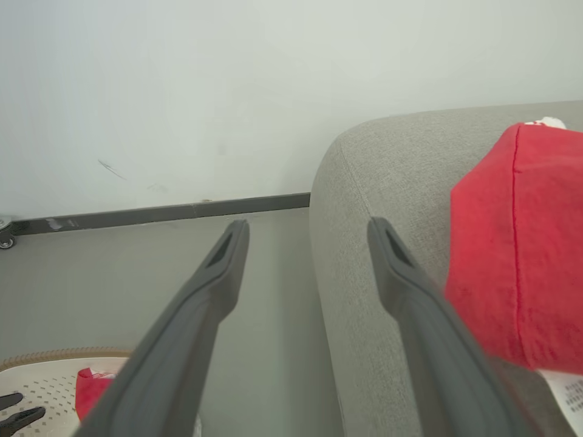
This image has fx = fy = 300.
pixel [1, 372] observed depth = 38.0 centimeters
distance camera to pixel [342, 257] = 32.6 centimeters
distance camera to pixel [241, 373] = 53.0 centimeters
